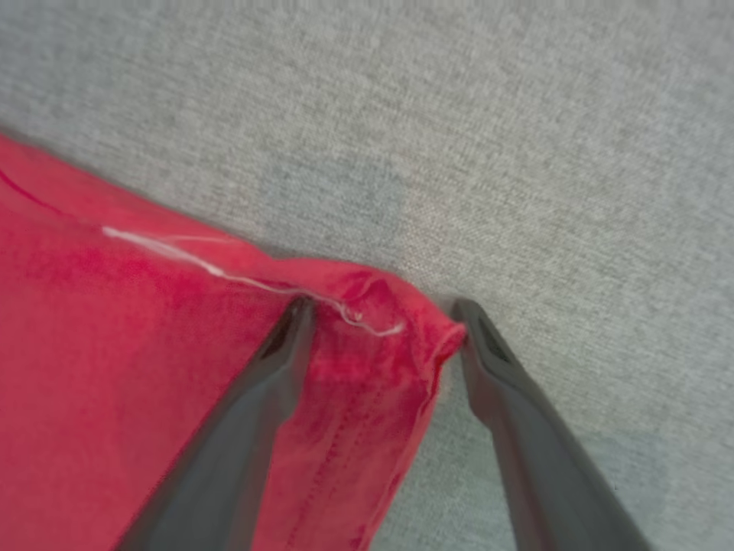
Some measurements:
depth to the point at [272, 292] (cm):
9.3
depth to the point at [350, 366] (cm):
9.6
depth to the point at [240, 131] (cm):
8.8
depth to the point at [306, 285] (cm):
9.2
